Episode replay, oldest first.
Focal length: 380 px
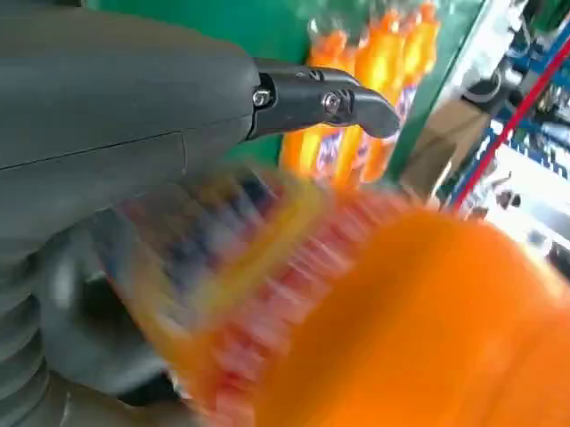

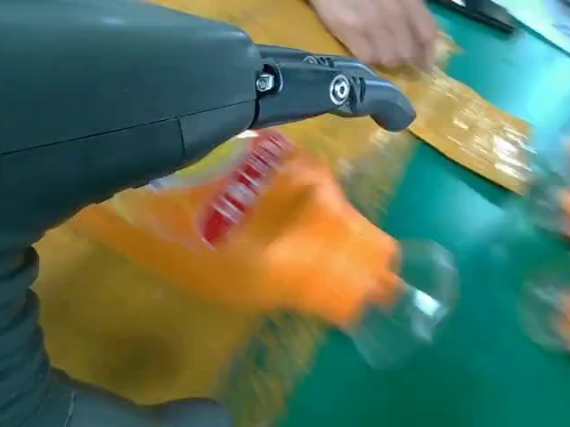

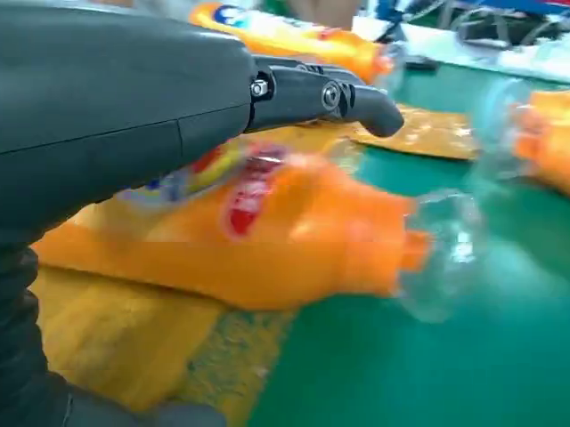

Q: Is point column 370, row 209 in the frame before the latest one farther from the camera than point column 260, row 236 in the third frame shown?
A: Yes.
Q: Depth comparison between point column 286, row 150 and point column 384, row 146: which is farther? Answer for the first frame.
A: Point column 384, row 146.
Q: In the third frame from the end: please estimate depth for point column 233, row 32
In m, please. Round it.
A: 0.33 m.
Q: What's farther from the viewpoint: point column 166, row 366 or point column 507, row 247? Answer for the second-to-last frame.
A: Point column 507, row 247.
